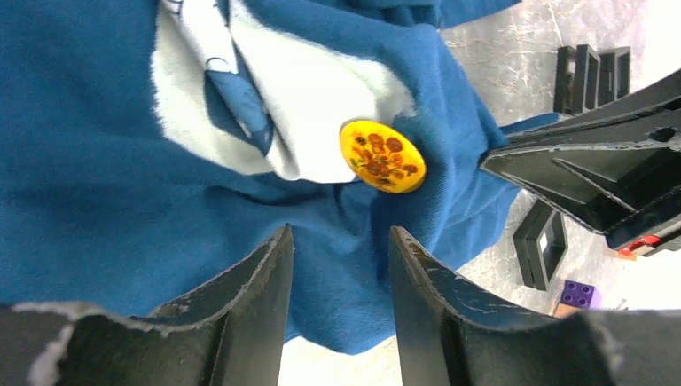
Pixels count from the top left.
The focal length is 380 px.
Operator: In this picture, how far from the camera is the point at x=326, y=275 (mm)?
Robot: About 183 mm.
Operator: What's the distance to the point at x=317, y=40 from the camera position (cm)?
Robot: Somewhere near 13.6 cm.
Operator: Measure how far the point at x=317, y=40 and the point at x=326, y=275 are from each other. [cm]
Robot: My estimate is 10.5 cm.
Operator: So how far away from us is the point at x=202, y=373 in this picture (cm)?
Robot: Roughly 5.4 cm.
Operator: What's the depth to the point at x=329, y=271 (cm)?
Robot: I'd estimate 18.4 cm.
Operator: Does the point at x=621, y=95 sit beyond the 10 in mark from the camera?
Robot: yes
